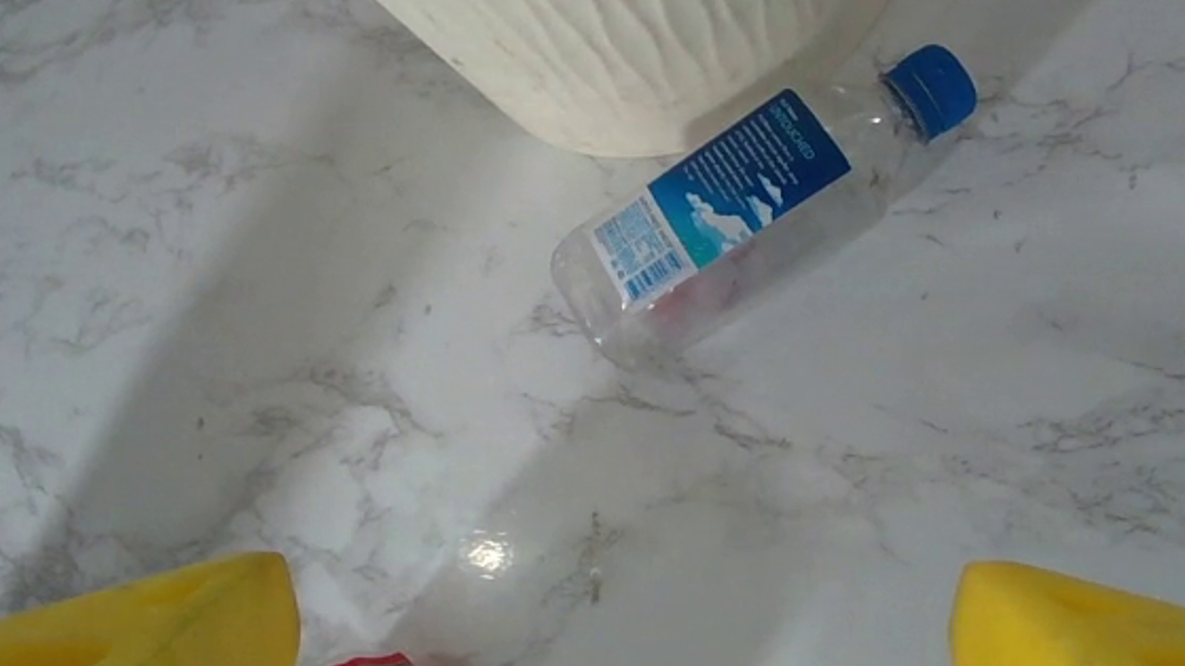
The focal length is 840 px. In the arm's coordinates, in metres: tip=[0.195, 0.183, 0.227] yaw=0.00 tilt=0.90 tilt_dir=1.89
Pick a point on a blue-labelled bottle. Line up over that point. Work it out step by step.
Blue-labelled bottle: pixel (758, 201)
Spot straight below the gripper: (865, 631)
Gap right in the picture ≈ -0.015 m
Gap up in the picture ≈ 0.134 m
Picture right, in the arm's axes = (cos(yaw), sin(yaw)) = (cos(0.00), sin(0.00)) = (1.000, 0.000)
Picture up, in the arm's axes = (-sin(yaw), cos(yaw)) = (0.000, 1.000)
Move = gap right × picture right + gap up × picture up = -0.015 × (1.000, 0.000) + 0.134 × (0.000, 1.000) = (-0.015, 0.134) m
Goal = tip + move = (0.195, 0.183) + (-0.015, 0.134) = (0.180, 0.317) m
Length of the move = √((-0.015)² + 0.134²) = 0.135 m
Lined up already (within 0.02 m)? 0.135 ≥ 0.02, so no
